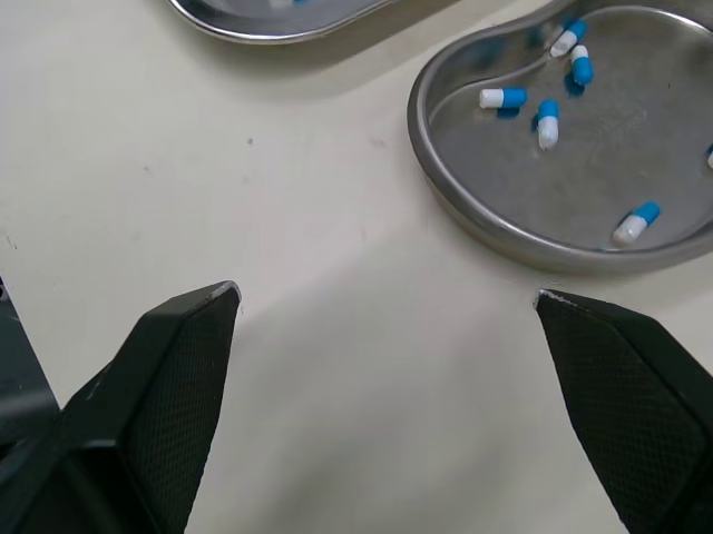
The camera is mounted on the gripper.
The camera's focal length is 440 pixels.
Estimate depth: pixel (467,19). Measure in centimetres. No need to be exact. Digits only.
20
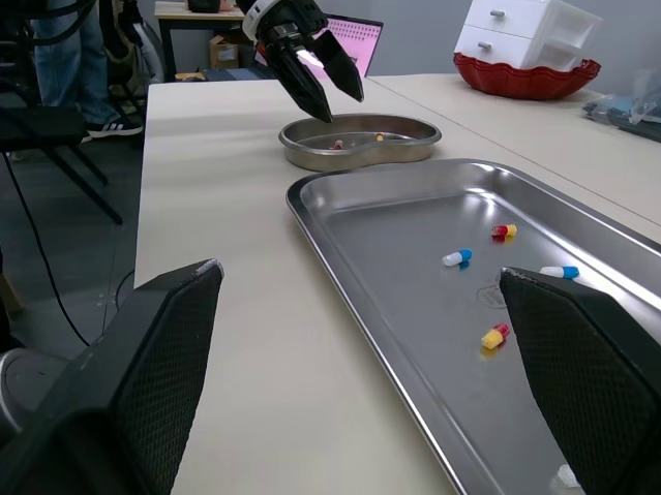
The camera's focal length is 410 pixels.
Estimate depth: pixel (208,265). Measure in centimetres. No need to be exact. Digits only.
9
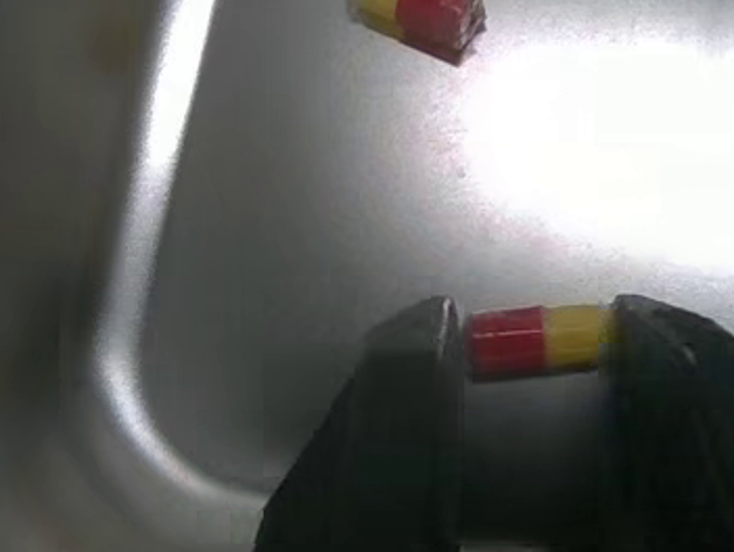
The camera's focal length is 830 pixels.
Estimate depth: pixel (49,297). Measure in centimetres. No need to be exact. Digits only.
11
